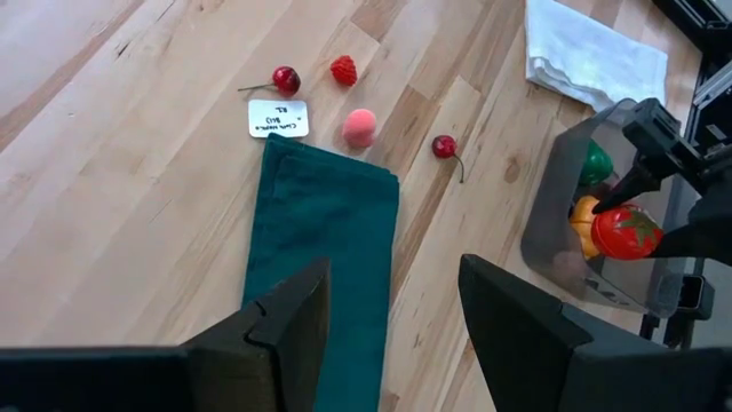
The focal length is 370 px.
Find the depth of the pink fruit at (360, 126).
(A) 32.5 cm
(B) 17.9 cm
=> A
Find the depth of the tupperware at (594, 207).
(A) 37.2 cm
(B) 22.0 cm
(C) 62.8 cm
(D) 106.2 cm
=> A
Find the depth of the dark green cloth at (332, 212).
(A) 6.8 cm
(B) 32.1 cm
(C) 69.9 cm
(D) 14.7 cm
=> B
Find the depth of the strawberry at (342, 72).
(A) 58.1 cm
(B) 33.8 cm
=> B
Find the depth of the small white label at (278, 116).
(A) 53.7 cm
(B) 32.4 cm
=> B
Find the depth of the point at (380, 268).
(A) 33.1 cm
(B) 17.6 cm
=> A
